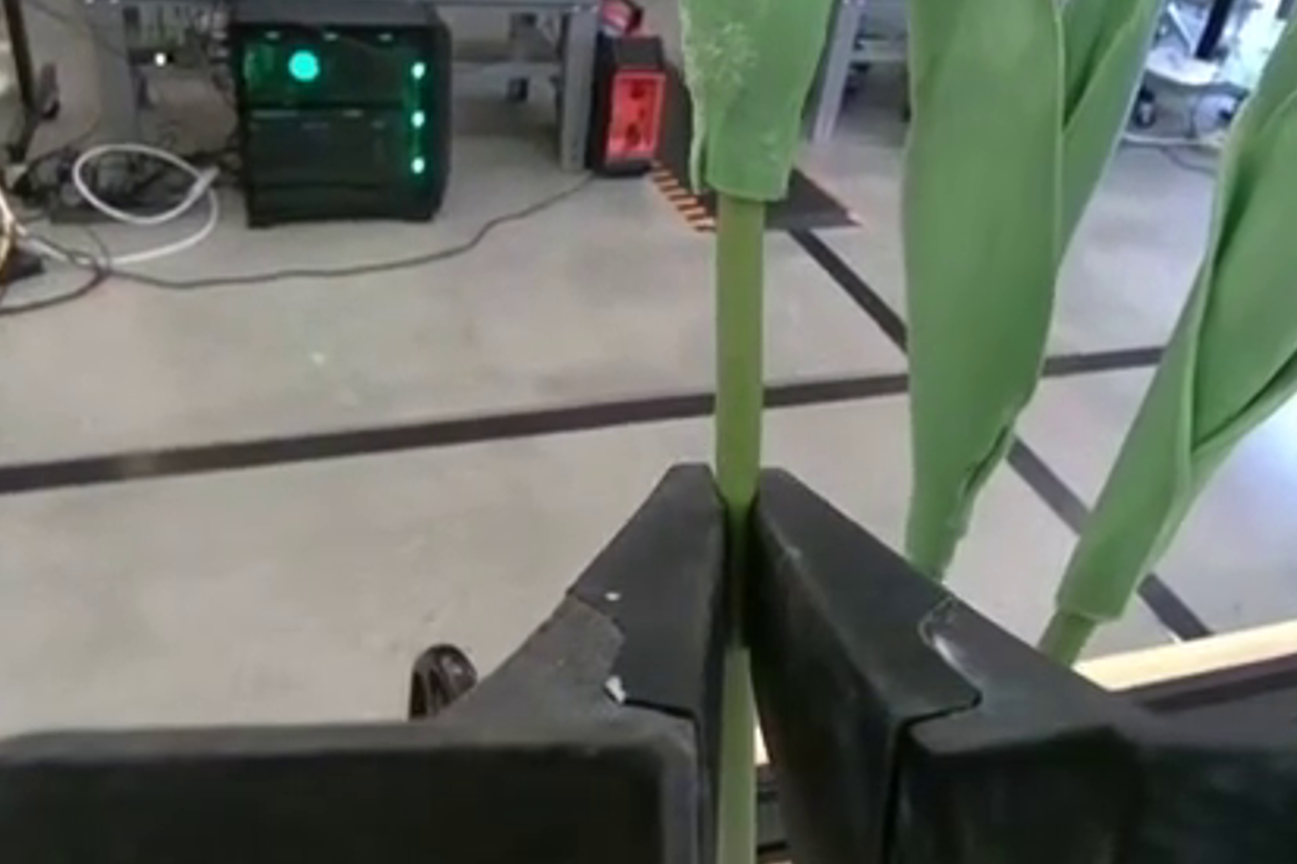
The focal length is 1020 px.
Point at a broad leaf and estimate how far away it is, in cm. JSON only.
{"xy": [981, 186], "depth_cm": 11.1}
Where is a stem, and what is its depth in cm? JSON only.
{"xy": [742, 212], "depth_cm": 9.8}
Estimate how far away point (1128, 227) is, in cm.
294.4
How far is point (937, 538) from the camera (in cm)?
13.0
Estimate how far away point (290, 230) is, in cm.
250.4
